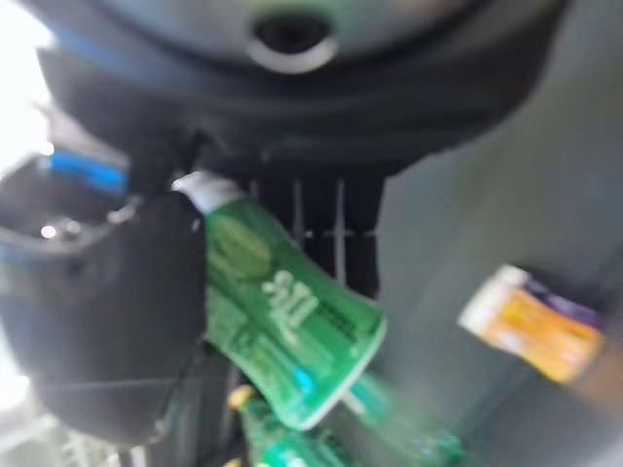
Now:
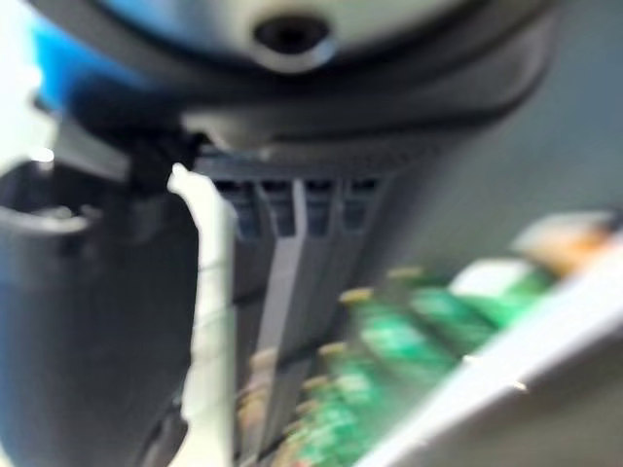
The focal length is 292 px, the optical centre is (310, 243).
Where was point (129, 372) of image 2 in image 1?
on the gripper
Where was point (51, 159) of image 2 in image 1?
on the gripper
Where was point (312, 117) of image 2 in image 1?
on the gripper
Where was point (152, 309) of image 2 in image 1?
on the gripper
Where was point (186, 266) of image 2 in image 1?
on the gripper
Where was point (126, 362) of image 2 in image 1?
on the gripper
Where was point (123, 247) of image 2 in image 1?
on the gripper
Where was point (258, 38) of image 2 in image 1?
on the gripper
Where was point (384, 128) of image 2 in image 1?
on the gripper
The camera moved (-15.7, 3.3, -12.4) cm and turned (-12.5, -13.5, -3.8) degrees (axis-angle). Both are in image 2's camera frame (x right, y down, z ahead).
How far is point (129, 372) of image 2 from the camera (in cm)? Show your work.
In image 1: it moves with the camera, so can't triangulate
Depth by eye ≈ 6.3 cm
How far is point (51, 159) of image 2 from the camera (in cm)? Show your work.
In image 1: it moves with the camera, so can't triangulate
Depth by eye ≈ 5.1 cm
